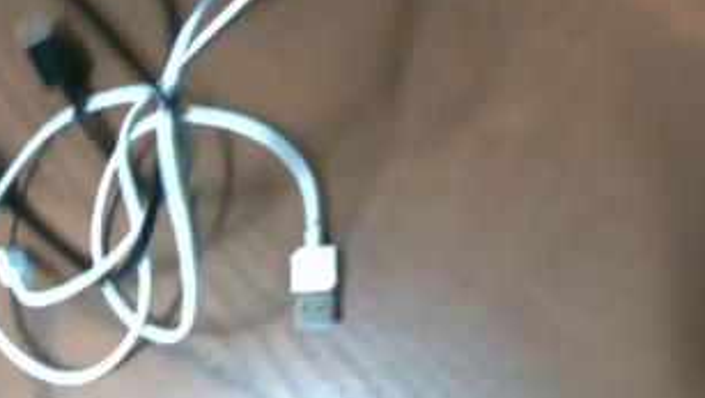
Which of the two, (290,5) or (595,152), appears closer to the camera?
(595,152)

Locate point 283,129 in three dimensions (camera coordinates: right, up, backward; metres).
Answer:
(-0.024, 0.025, -0.275)

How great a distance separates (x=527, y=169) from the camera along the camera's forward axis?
0.239 m

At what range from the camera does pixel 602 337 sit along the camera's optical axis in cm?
21.8

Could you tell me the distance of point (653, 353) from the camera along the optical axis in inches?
8.33

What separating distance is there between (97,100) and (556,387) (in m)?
0.209

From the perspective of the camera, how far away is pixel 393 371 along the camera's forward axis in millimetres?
238

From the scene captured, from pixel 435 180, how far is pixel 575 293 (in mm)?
59

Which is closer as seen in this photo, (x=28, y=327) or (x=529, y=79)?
(x=529, y=79)

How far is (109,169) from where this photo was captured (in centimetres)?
29.8

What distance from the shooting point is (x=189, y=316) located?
0.269 m

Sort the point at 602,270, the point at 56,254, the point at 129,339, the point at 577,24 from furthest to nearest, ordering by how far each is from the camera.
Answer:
the point at 56,254 > the point at 129,339 > the point at 577,24 > the point at 602,270

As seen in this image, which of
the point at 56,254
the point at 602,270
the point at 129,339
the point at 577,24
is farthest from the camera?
the point at 56,254

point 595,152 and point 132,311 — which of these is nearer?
point 595,152

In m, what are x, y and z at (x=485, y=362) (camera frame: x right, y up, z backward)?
(0.042, -0.051, -0.228)

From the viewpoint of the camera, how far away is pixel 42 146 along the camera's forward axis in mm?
313

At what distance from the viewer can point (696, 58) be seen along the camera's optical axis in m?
0.229

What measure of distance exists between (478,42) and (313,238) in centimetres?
8.8

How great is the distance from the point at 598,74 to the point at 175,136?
0.513 ft

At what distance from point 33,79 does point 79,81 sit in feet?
0.079

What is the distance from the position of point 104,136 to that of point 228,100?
2.17 inches

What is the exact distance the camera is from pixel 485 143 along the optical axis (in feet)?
0.808

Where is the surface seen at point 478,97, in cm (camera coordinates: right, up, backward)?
(4.3, 3.4, -25.1)
